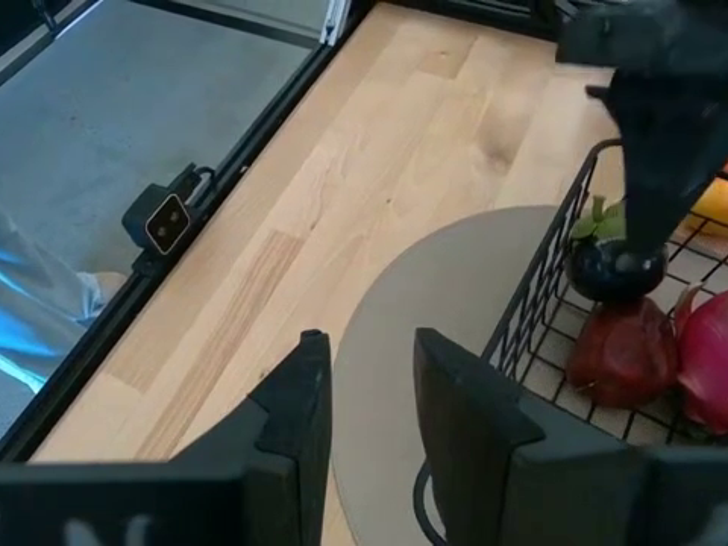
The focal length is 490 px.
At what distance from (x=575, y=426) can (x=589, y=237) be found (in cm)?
30.5

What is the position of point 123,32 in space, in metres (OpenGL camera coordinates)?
(-1.017, 1.019, -1.970)

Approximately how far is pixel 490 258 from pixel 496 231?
0.103ft

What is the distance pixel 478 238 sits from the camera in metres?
0.45

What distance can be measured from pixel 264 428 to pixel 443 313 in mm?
352

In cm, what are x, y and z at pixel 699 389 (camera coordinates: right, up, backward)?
(20.7, -7.2, -31.8)

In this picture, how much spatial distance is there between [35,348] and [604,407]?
100.6 centimetres

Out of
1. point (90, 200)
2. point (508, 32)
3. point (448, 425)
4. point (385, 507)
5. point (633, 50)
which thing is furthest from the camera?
point (90, 200)

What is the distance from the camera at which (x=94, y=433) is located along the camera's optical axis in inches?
13.85

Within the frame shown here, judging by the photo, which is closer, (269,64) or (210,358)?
(210,358)

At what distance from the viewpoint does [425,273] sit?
0.42 m

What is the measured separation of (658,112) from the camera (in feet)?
0.65

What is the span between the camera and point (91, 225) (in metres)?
1.44

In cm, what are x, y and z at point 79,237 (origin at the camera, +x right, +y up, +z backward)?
(-86.8, 10.9, -141.3)

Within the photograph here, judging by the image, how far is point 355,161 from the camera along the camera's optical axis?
497 millimetres

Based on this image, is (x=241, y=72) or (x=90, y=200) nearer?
(x=90, y=200)

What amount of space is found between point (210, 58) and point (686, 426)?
1.97 metres

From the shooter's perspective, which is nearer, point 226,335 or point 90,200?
point 226,335

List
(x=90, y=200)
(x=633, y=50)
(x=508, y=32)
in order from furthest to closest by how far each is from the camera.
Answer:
(x=90, y=200)
(x=508, y=32)
(x=633, y=50)

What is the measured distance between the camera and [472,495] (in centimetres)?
7.5

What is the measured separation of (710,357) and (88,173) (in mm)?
1721

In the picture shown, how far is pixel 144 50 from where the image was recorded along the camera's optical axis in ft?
6.23

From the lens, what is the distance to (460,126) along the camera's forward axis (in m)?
0.52
